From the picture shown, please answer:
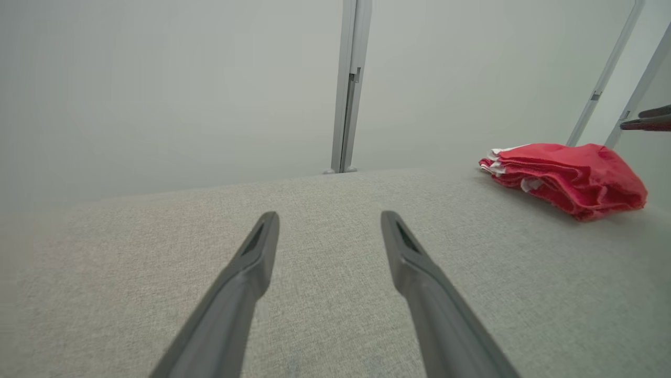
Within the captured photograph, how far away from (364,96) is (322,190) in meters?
0.413

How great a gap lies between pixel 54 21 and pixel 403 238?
0.645 metres

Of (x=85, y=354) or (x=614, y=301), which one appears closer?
(x=85, y=354)

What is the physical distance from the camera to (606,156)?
35.4cm

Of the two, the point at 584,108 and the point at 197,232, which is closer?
the point at 197,232

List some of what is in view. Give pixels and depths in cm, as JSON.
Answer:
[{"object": "garment", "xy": [566, 173], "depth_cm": 30.7}, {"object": "grey post", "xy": [348, 84], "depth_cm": 64.8}]

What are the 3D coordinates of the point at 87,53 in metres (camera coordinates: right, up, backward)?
(-0.437, 0.231, -0.432)

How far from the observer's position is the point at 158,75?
489 mm

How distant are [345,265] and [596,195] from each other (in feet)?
1.019

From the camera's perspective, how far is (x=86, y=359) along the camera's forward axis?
14.6 cm

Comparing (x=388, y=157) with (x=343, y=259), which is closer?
(x=343, y=259)

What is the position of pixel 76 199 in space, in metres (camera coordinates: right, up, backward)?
(-0.557, -0.033, -0.535)

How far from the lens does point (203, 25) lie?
476mm

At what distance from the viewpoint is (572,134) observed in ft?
3.314

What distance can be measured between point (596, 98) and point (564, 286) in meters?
1.125

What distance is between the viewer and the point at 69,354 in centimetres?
14.7

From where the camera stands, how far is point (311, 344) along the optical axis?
0.165 metres

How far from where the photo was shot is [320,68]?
59.5cm
